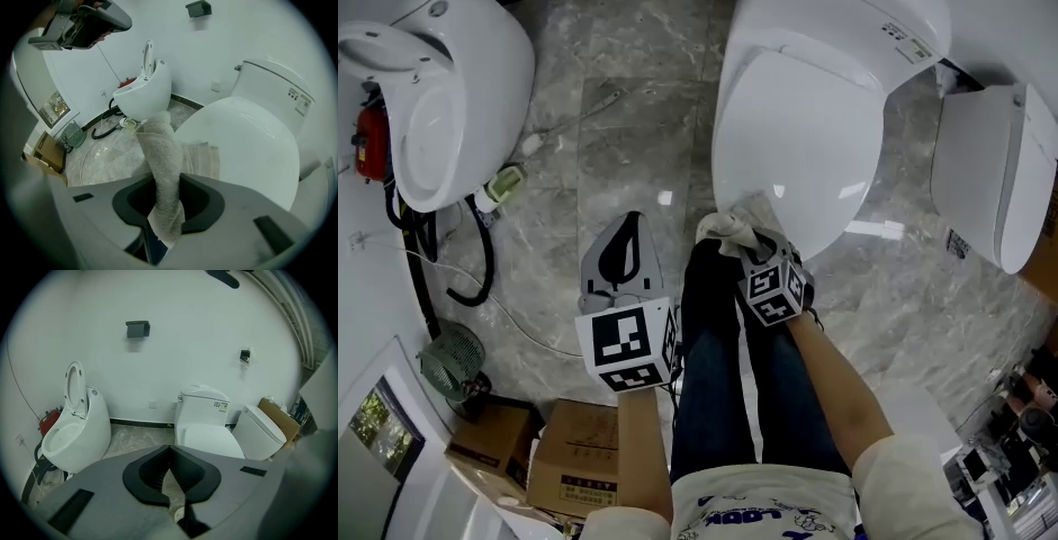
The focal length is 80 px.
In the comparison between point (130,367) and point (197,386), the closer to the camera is point (197,386).
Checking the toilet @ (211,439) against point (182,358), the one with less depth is the toilet @ (211,439).
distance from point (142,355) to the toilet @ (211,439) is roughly 86.4 cm
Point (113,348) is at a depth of 59.7 cm.
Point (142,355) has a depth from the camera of 66.0 cm.
